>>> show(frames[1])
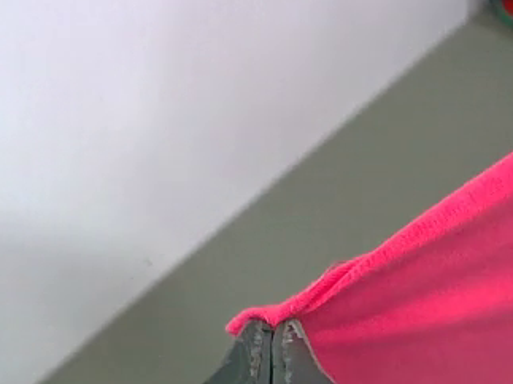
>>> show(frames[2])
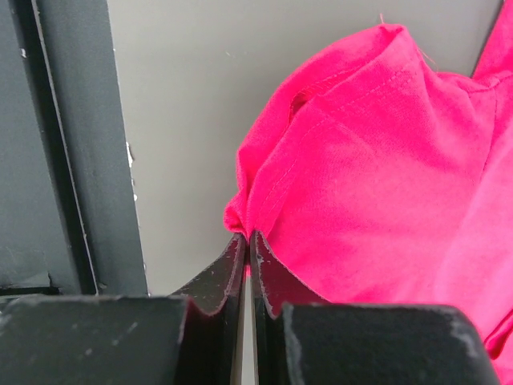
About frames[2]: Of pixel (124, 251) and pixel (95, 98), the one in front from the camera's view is pixel (95, 98).
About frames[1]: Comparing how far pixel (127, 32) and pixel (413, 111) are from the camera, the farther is pixel (413, 111).
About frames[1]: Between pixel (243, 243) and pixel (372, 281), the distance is 65.6 centimeters.
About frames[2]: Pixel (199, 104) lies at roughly 16.0 centimeters from the camera.
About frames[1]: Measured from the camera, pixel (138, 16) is 62.3 centimeters away.
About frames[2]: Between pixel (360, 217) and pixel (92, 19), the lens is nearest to pixel (92, 19).
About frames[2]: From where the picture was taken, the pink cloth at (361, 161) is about 17.1 centimeters away.
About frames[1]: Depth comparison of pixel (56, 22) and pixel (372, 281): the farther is pixel (56, 22).
